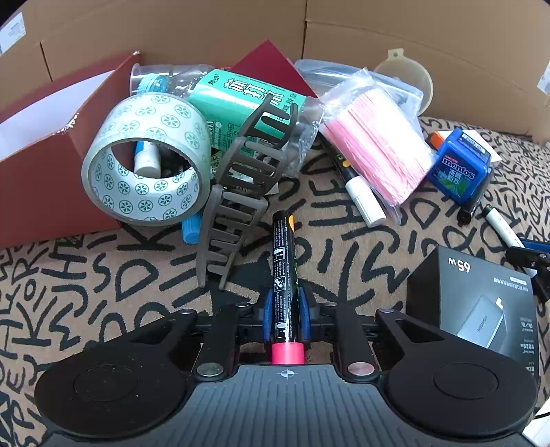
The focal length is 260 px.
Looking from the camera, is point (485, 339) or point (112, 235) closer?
point (485, 339)

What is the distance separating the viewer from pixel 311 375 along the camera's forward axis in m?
0.06

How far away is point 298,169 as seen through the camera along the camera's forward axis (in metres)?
0.20

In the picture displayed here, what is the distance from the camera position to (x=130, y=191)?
0.18 metres

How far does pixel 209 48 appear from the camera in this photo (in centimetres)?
23.8

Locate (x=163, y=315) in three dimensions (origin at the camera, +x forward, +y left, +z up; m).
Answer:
(0.155, 0.084, -0.056)

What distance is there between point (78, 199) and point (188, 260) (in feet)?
0.34

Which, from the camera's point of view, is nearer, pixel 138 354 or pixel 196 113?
pixel 138 354

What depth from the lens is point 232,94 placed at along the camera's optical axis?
157 millimetres

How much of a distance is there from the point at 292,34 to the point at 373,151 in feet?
0.63

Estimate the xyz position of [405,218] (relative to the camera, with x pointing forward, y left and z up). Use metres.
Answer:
(0.210, -0.106, 0.014)

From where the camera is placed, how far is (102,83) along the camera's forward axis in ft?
0.47

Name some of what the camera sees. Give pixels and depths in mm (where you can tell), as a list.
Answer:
- patterned cloth [102, 275]: 167 mm
- patterned tape roll [147, 162]: 208 mm
- pink bag [378, 144]: 199 mm
- green-labelled bottle [247, 99]: 158 mm
- black highlighter pen [283, 248]: 171 mm
- red box [34, 155]

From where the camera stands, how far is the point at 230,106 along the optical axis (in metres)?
0.16

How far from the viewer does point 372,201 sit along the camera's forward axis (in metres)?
0.20

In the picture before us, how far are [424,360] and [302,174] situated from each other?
0.20 metres

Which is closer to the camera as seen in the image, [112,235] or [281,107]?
[281,107]
